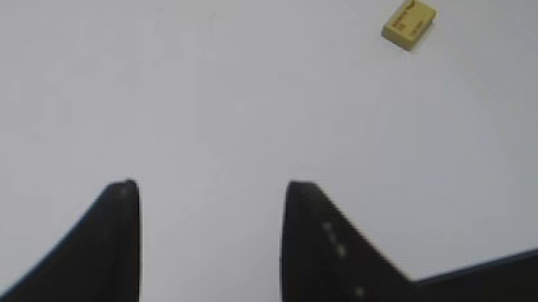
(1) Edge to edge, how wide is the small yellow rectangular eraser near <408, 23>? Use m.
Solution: around 0.021 metres
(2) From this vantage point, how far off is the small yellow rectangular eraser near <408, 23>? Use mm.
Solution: around 411 millimetres
